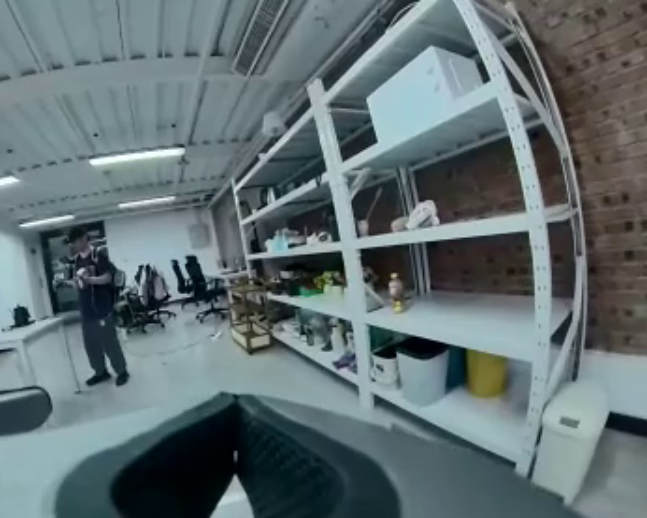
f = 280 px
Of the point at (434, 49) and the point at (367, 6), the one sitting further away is the point at (367, 6).
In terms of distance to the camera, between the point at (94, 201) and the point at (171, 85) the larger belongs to the point at (94, 201).
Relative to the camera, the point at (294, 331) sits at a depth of 2.66 metres.
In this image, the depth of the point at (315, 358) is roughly 2.16 metres.
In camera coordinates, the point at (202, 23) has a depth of 1.62 metres.
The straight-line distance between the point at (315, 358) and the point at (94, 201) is 5.13 metres.
